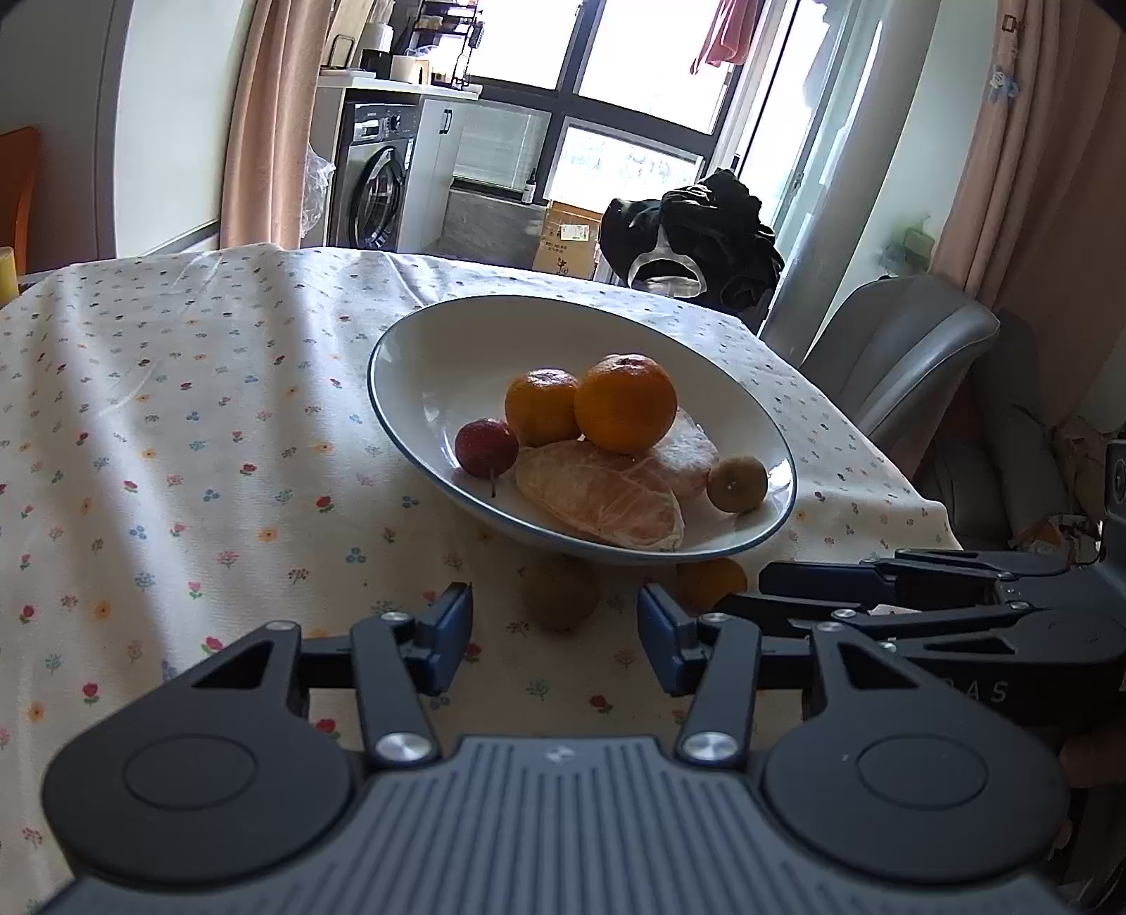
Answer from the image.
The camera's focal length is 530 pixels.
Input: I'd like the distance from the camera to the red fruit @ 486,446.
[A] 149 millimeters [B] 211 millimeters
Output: B
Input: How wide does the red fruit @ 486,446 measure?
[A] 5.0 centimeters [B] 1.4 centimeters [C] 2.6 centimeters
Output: C
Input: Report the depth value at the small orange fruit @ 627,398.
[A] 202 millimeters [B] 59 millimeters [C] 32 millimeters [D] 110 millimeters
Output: A
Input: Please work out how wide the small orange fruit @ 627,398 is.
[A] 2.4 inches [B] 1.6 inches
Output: B
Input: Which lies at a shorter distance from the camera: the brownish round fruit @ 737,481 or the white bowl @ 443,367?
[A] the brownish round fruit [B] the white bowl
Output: A
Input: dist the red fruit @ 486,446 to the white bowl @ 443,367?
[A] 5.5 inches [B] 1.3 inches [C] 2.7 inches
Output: C
